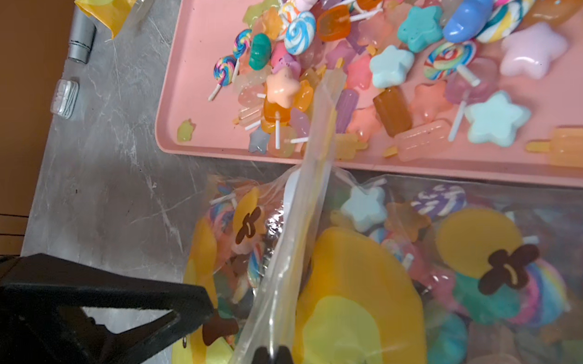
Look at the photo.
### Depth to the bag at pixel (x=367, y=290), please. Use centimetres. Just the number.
14

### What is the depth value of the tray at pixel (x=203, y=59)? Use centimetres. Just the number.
31

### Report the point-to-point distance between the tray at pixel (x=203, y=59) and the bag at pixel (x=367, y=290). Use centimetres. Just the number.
26

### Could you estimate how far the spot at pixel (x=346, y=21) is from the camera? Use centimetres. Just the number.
21

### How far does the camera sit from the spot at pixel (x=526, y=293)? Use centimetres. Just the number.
12

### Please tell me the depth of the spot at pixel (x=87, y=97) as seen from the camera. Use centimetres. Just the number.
47

